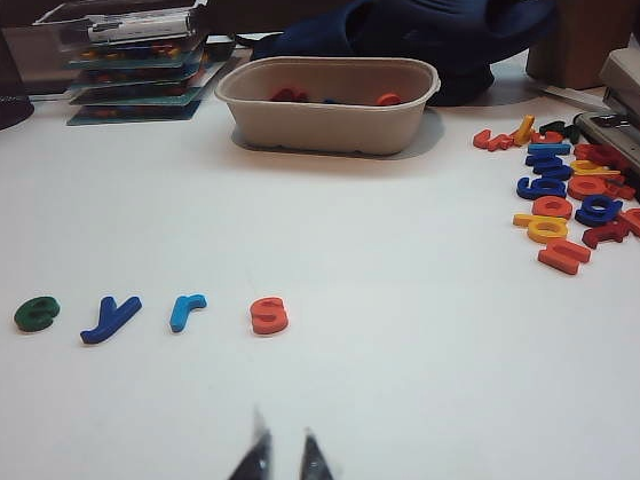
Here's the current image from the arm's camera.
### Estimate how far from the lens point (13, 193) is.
0.434 m, roughly.

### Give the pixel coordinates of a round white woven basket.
There isn't a round white woven basket in this view.

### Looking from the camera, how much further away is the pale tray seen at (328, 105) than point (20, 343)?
The pale tray seen at (328, 105) is farther by 0.113 m.

